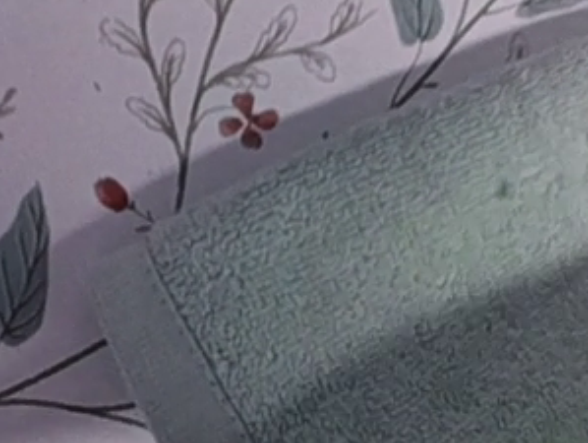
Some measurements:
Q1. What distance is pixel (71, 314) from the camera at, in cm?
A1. That's 13.7 cm.

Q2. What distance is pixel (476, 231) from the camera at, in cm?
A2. That's 15.2 cm.

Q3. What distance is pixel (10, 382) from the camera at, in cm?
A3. That's 13.4 cm.

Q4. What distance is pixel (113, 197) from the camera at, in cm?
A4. That's 13.8 cm.

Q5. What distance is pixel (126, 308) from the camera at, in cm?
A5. That's 13.9 cm.

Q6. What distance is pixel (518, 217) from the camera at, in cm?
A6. That's 15.5 cm.

